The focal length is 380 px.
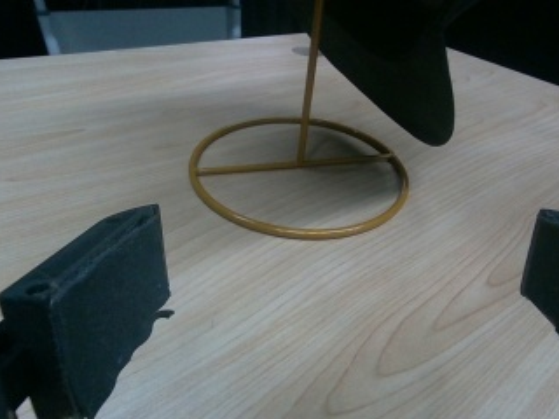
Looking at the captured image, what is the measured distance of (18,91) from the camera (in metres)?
0.36

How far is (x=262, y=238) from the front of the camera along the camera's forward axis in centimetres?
22.1

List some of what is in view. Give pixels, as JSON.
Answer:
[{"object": "gold wire stand", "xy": [299, 175]}]

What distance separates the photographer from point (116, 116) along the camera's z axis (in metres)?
0.34

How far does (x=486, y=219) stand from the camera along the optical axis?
0.809ft

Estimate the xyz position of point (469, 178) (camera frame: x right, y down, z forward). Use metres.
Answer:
(0.149, -0.024, 0.286)

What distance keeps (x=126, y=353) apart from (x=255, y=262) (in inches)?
5.17

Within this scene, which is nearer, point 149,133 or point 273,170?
point 273,170

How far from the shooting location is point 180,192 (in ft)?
0.83

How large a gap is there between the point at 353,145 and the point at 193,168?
13.4 centimetres

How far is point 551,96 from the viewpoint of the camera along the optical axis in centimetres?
45.6

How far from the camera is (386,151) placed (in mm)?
304

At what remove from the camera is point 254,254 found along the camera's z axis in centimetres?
21.0

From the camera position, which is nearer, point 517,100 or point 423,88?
point 423,88

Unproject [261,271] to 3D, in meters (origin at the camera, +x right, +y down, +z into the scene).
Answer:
(-0.009, 0.033, 0.201)

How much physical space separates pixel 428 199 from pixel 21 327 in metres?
0.25

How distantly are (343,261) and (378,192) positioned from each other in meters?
0.07

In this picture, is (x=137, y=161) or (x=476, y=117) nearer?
(x=137, y=161)
